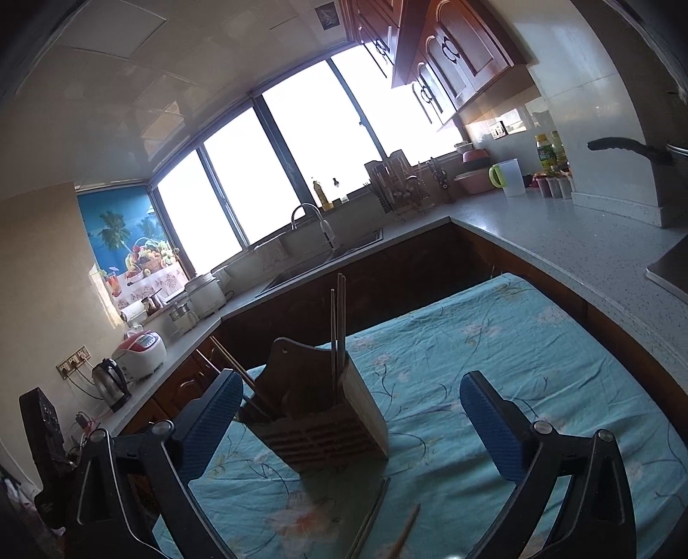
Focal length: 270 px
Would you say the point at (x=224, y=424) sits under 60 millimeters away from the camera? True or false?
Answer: false
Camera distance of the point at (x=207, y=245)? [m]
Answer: 2.112 meters
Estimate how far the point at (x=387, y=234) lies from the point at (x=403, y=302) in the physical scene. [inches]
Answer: 14.6 inches
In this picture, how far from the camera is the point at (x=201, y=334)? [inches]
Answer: 52.0 inches
